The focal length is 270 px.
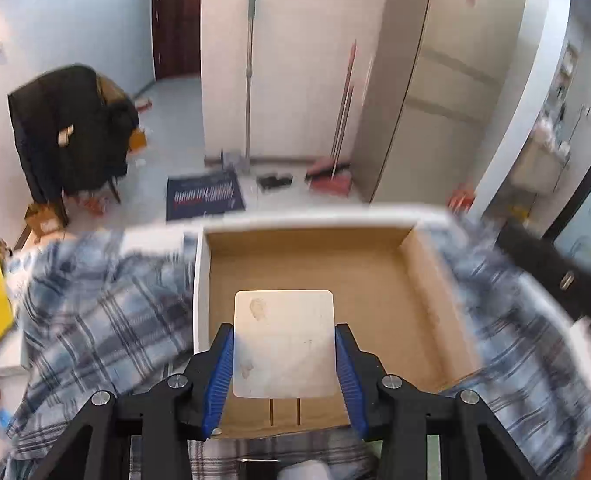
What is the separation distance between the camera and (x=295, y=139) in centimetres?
158.6

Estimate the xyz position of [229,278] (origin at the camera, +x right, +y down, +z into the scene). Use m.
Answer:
(-0.065, 0.038, 0.258)

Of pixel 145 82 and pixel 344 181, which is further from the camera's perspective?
pixel 145 82

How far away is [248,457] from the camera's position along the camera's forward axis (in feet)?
0.518

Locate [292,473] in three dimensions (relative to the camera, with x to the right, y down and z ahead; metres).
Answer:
(0.000, 0.176, 0.146)

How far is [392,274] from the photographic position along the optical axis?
29.0 cm

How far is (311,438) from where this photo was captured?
0.174 meters

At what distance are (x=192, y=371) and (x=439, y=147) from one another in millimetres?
1436

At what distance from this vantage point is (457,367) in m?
0.211

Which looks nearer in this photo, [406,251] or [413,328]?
[413,328]

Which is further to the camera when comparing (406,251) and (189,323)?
(406,251)

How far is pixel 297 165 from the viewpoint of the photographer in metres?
1.735

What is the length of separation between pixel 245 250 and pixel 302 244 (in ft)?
0.197

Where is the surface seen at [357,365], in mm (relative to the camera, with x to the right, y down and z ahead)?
(21, 42, 82)

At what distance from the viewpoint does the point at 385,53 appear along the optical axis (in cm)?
109.4

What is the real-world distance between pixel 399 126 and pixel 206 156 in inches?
46.27

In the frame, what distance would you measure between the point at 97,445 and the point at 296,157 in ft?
5.756

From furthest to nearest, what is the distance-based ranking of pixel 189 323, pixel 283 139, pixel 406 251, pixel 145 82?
pixel 145 82 > pixel 283 139 > pixel 406 251 > pixel 189 323

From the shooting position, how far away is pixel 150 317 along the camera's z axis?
212 millimetres

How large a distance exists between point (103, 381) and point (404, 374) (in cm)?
27.4

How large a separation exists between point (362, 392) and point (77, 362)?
0.806 ft

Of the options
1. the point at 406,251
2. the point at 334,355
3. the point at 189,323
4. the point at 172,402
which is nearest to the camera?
the point at 172,402

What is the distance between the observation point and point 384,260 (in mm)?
300
